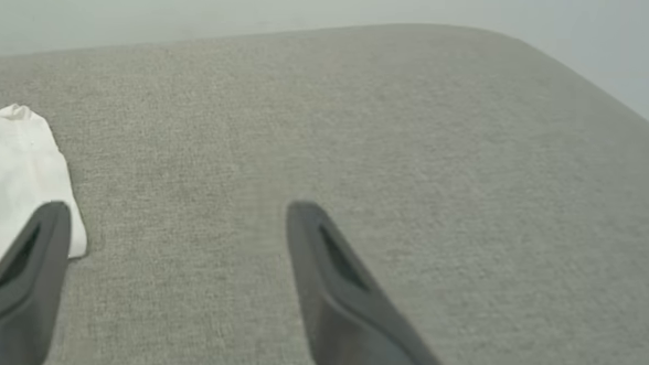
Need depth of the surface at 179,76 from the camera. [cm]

33.7 centimeters.

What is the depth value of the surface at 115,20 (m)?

That's 0.536 meters.

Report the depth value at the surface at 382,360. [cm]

That's 7.8 centimeters.

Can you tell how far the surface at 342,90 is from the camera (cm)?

33.8 centimeters.

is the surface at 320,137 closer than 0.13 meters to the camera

No.

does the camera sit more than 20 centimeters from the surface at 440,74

Yes.

